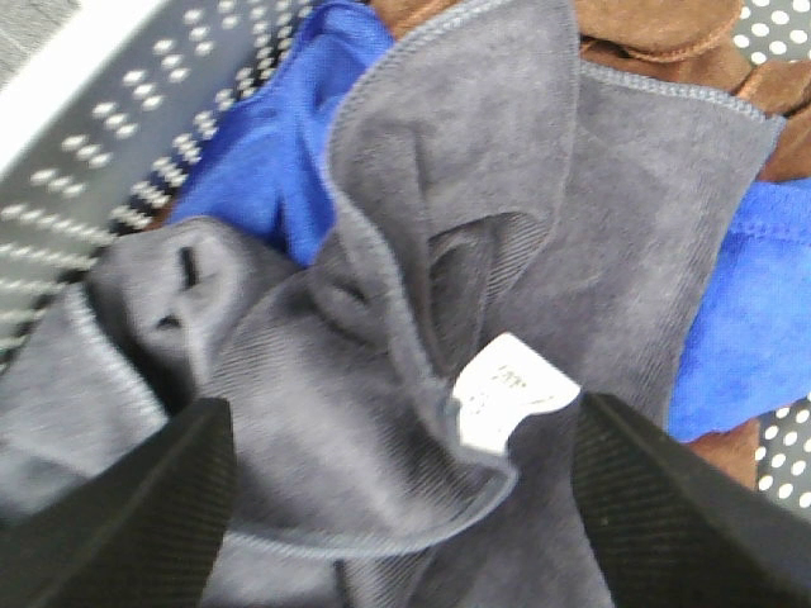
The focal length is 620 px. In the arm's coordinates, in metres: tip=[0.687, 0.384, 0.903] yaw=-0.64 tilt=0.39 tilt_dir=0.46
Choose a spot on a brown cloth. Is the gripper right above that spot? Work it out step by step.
Brown cloth: at (660, 24)
Going straight down, the gripper lands at: (362, 385)
Gap right in the picture: about 0.114 m
Gap up in the picture: about 0.123 m
Picture right, in the arm's axes = (cos(yaw), sin(yaw)) = (cos(-0.64), sin(-0.64)) = (0.802, -0.597)
Picture up, in the arm's axes = (-sin(yaw), cos(yaw)) = (0.597, 0.802)
Move = gap right * picture right + gap up * picture up = 0.114 * (0.802, -0.597) + 0.123 * (0.597, 0.802) = (0.165, 0.031) m
Goal = tip + move = (0.687, 0.384) + (0.165, 0.031) = (0.852, 0.415) m
Distance to move = sqrt(0.165^2 + 0.031^2) = 0.168 m
Lined up (within 0.02 m)? 0.168 >= 0.02, so no
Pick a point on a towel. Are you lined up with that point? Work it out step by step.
Towel: at (570, 229)
Going straight down, the gripper lands at: (362, 385)
Gap right in the picture: about 0.077 m
Gap up in the picture: about 0.047 m
Picture right, in the arm's axes = (cos(yaw), sin(yaw)) = (cos(-0.64), sin(-0.64)) = (0.802, -0.597)
Picture up, in the arm's axes = (-sin(yaw), cos(yaw)) = (0.597, 0.802)
Move = gap right * picture right + gap up * picture up = 0.077 * (0.802, -0.597) + 0.047 * (0.597, 0.802) = (0.090, -0.008) m
Goal = tip + move = (0.687, 0.384) + (0.090, -0.008) = (0.777, 0.376) m
Distance to move = sqrt(0.090^2 + (-0.008)^2) = 0.090 m
Lined up (within 0.02 m)? 0.090 >= 0.02, so no
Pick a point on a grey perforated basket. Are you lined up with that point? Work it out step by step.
Grey perforated basket: at (75, 139)
Going straight down, the gripper lands at: (362, 385)
Gap right in the picture: about -0.070 m
Gap up in the picture: about 0.062 m
Picture right, in the arm's axes = (cos(yaw), sin(yaw)) = (cos(-0.64), sin(-0.64)) = (0.802, -0.597)
Picture up, in the arm's axes = (-sin(yaw), cos(yaw)) = (0.597, 0.802)
Move = gap right * picture right + gap up * picture up = -0.070 * (0.802, -0.597) + 0.062 * (0.597, 0.802) = (-0.019, 0.092) m
Goal = tip + move = (0.687, 0.384) + (-0.019, 0.092) = (0.668, 0.476) m
Distance to move = sqrt((-0.019)^2 + 0.092^2) = 0.094 m
Lined up (within 0.02 m)? 0.094 >= 0.02, so no
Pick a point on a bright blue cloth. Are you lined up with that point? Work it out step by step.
Bright blue cloth: at (266, 152)
Going straight down, the gripper lands at: (362, 385)
Gap right in the picture: about -0.028 m
Gap up in the picture: about 0.073 m
Picture right, in the arm's axes = (cos(yaw), sin(yaw)) = (cos(-0.64), sin(-0.64)) = (0.802, -0.597)
Picture up, in the arm's axes = (-sin(yaw), cos(yaw)) = (0.597, 0.802)
Move = gap right * picture right + gap up * picture up = -0.028 * (0.802, -0.597) + 0.073 * (0.597, 0.802) = (0.021, 0.075) m
Goal = tip + move = (0.687, 0.384) + (0.021, 0.075) = (0.708, 0.459) m
Distance to move = sqrt(0.021^2 + 0.075^2) = 0.078 m
Lined up (within 0.02 m)? 0.078 >= 0.02, so no
